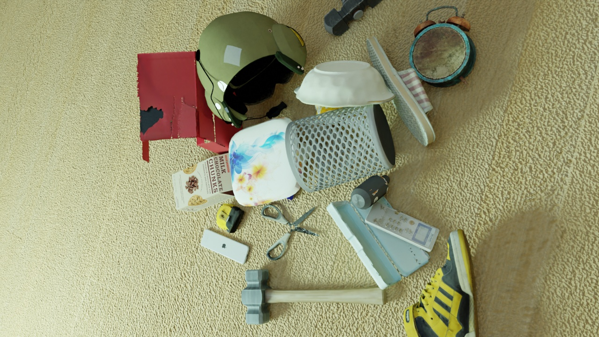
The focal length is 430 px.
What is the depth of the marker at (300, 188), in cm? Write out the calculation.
Opposite edges: (288, 153), (286, 199)
True span across the view ≈ 10.8 cm
Span in pixels = sqrt((288 - 286)^2 + (199 - 153)^2) = 46 px
Depth = focal length * true span / span in pixels = 430 * 10.8 / 46 = 101.0 cm
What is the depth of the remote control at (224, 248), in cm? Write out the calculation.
Opposite edges: (202, 237), (247, 256)
True span across the view ≈ 12.2 cm
Span in pixels = sqrt((247 - 202)^2 + (256 - 237)^2) = 49 px
Depth = focal length * true span / span in pixels = 430 * 12.2 / 49 = 107.1 cm
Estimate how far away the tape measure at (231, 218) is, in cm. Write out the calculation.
Opposite edges: (234, 206), (223, 229)
True span across the view ≈ 6.5 cm
Span in pixels = sqrt((234 - 223)^2 + (229 - 206)^2) = 25 px
Depth = focal length * true span / span in pixels = 430 * 6.5 / 25 = 111.8 cm
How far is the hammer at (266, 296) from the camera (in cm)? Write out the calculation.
Opposite edges: (241, 297), (385, 297)
True span across the view ≈ 30.6 cm
Span in pixels = 385 - 241 = 144 px
Depth = focal length * true span / span in pixels = 430 * 30.6 / 144 = 91.4 cm
